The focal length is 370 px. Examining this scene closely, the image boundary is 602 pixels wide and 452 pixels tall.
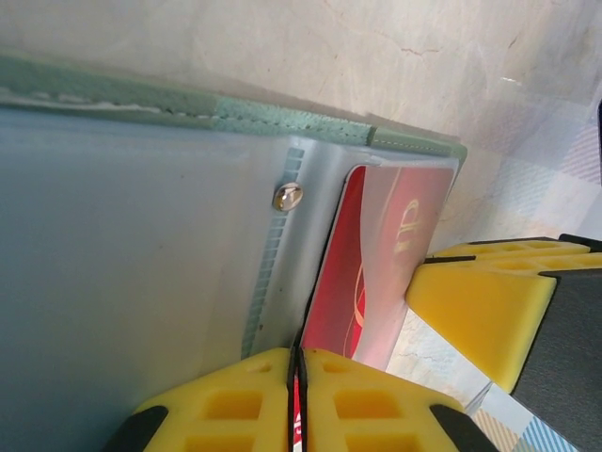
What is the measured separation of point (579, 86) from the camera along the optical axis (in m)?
0.20

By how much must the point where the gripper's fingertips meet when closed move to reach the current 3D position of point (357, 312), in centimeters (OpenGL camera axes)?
(1.7, 1.1, -1.4)

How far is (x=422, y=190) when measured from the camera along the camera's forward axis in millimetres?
105

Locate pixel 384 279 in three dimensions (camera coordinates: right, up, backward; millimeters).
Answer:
(26, -15, -110)

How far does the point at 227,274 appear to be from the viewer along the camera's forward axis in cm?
7.1

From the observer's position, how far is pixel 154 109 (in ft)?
0.17

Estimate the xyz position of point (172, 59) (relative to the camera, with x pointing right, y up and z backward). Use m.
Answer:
(-0.017, 0.023, -0.050)

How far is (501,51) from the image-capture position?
0.387ft

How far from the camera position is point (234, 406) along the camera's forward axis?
7.1 cm

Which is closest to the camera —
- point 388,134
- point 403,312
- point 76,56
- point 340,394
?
point 76,56

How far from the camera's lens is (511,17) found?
11.3 cm

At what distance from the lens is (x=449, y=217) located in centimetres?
14.9

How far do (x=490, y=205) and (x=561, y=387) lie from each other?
0.10 m

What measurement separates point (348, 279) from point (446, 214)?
7.0 cm

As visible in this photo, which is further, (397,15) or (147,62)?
(397,15)

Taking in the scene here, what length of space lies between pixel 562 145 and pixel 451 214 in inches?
5.72

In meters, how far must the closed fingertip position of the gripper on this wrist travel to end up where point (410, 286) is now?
0.05

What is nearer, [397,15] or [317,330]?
[397,15]

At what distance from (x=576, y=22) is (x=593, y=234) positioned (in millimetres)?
574

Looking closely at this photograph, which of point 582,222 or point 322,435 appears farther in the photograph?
point 582,222

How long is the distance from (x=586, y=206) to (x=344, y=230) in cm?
55.7

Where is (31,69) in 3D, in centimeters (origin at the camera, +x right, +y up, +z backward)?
(-2.9, 1.7, -4.0)

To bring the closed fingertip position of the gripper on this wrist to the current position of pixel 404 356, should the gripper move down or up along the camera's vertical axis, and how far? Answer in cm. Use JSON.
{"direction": "down", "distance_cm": 3.3}

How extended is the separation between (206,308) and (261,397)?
19mm

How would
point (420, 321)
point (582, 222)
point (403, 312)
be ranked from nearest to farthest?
point (403, 312) → point (420, 321) → point (582, 222)

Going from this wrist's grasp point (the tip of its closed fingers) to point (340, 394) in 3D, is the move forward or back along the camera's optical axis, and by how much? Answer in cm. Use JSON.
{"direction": "back", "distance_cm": 2.4}

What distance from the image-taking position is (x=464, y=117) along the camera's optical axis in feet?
0.39
